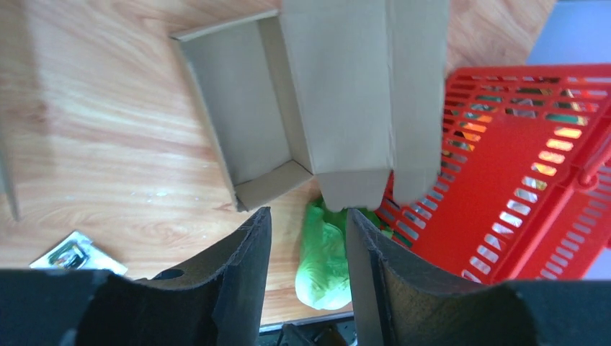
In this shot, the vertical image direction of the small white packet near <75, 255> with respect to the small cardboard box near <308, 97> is down.
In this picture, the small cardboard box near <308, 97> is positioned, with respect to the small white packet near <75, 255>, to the right.
